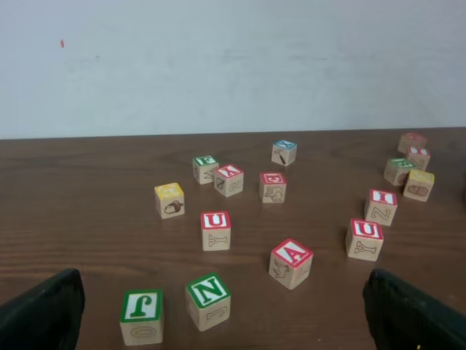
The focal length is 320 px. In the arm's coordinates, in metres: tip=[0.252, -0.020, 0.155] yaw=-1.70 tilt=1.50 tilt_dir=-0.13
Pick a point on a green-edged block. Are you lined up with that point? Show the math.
Green-edged block: pixel (145, 299)
Spot straight below the gripper: below the picture
Offset right in the picture ≈ -0.058 m
Offset up in the picture ≈ 0.105 m
Picture right, in the arm's axes = (cos(yaw), sin(yaw)) = (cos(-1.70), sin(-1.70)) = (-0.129, -0.992)
Picture up, in the arm's axes = (-sin(yaw), cos(yaw)) = (0.992, -0.129)
Move = offset right × picture right + offset up × picture up = -0.058 × (-0.129, -0.992) + 0.105 × (0.992, -0.129) = (0.112, 0.044) m
New position = tip + move = (0.252, -0.020) + (0.112, 0.044) = (0.364, 0.024) m
Distance to move = √(0.112² + 0.044²) = 0.120 m
Lined up (within 0.02 m)? 0.120 ≥ 0.02, so no
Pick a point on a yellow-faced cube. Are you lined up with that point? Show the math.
Yellow-faced cube: pixel (168, 192)
Spot straight below the gripper: below the picture
Offset right in the picture ≈ -0.061 m
Offset up in the picture ≈ 0.262 m
Picture right, in the arm's axes = (cos(yaw), sin(yaw)) = (cos(-1.70), sin(-1.70)) = (-0.129, -0.992)
Picture up, in the arm's axes = (-sin(yaw), cos(yaw)) = (0.992, -0.129)
Move = offset right × picture right + offset up × picture up = -0.061 × (-0.129, -0.992) + 0.262 × (0.992, -0.129) = (0.268, 0.027) m
New position = tip + move = (0.252, -0.020) + (0.268, 0.027) = (0.520, 0.007) m
Distance to move = √(0.268² + 0.027²) = 0.269 m
Lined up (within 0.02 m)? 0.269 ≥ 0.02, so no
